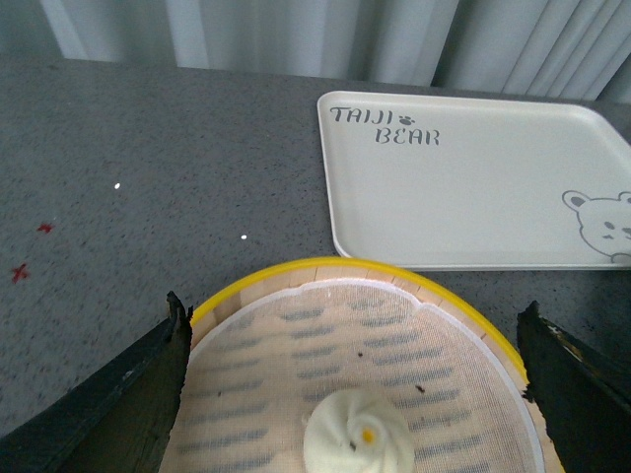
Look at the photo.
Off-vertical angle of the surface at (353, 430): 78°
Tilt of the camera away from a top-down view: 42°
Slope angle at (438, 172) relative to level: 2°
